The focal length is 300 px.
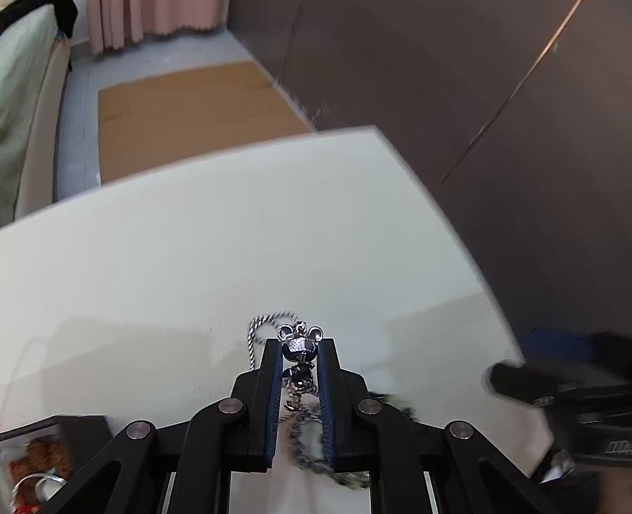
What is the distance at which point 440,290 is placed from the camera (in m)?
0.217

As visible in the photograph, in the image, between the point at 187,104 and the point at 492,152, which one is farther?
the point at 187,104

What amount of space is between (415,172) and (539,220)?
12.40 inches

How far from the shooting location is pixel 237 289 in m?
0.178

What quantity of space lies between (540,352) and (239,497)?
21.3 centimetres

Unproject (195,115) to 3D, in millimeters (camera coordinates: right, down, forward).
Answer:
(-387, -469, 852)

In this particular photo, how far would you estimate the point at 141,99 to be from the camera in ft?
2.749

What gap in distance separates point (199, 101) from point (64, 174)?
0.515 metres

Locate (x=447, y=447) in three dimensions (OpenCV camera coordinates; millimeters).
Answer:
(35, 49, 62)

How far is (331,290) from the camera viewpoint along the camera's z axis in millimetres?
195

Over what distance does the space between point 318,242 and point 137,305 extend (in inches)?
4.96

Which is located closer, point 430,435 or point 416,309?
point 430,435

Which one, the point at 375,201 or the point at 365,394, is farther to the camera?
the point at 375,201

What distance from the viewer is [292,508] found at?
12.4 cm

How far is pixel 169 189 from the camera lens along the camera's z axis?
0.642 feet

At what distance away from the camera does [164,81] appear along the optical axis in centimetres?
91.1

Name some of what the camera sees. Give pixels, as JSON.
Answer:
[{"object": "black-rimmed jewelry box", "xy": [25, 473]}]

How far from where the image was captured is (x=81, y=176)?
0.644m
